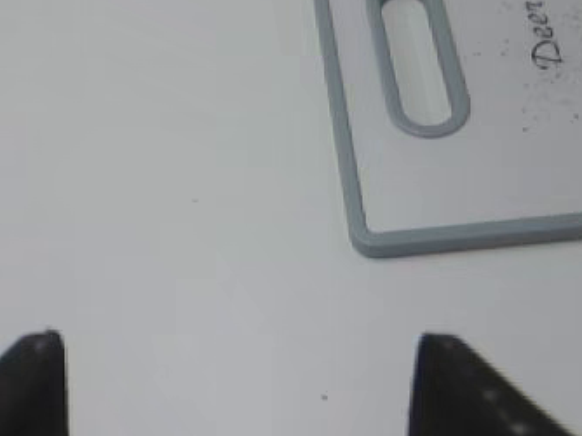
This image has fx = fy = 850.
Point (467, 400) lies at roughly 10 cm from the camera.
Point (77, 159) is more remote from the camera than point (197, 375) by 6 cm.
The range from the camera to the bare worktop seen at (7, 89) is 47 cm.
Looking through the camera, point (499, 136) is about 42 cm away.
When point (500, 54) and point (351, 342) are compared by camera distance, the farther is point (500, 54).
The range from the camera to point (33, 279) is 41 cm.
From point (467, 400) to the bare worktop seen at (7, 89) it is 42 cm.
